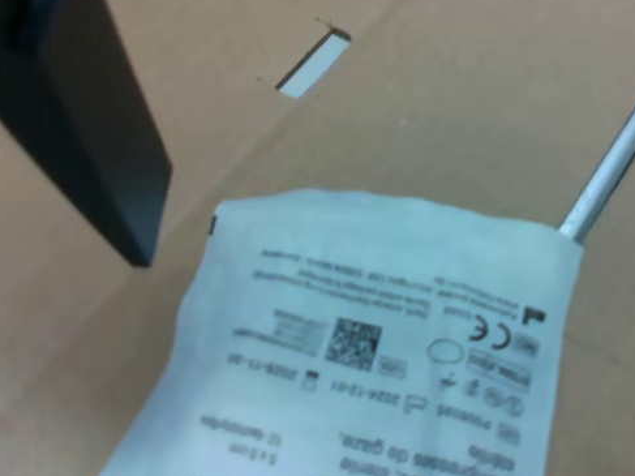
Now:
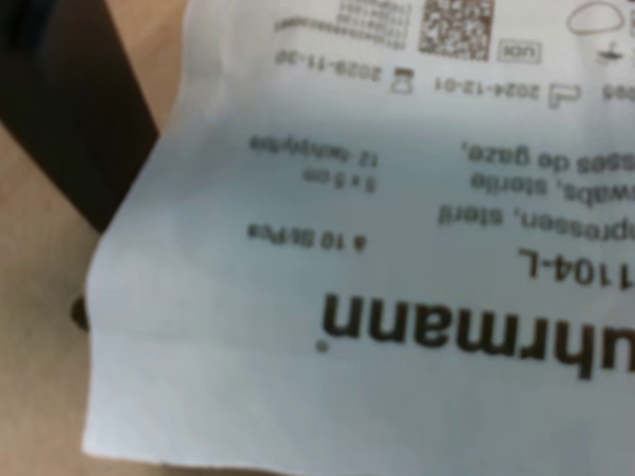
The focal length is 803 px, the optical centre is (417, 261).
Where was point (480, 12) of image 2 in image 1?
[371, 336]
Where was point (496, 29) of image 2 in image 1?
[379, 349]
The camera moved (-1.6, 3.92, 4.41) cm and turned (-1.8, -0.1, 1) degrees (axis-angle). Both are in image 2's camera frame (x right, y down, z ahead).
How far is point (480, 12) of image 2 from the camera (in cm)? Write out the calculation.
Same point in image 1: (371, 336)
Lens distortion: small
With the camera's turn undone = (371, 336) rotated by (1.8, 0.1, -1) degrees = (374, 311)
Shift in y = 311 - 12 = 299 px
Pixels from centre = 311 - 261 = 50 px
Depth = (focal length * move down - pixels from centre * move ahead) / shift = (803 * 3.92 - 50 * 4.41) / 299 = (3147.76 - 220.5) / 299 = 2927.26 / 299 = 9.8 cm
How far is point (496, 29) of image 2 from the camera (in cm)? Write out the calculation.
Same point in image 1: (379, 349)
Lens distortion: small
With the camera's turn undone = (379, 349) rotated by (1.8, 0.1, -1) degrees = (382, 324)
Shift in y = 324 - 29 = 295 px
Pixels from centre = 324 - 261 = 63 px
Depth = (focal length * move down - pixels from centre * move ahead) / shift = (803 * 3.92 - 63 * 4.41) / 295 = (3147.76 - 277.83) / 295 = 2869.93 / 295 = 9.7 cm
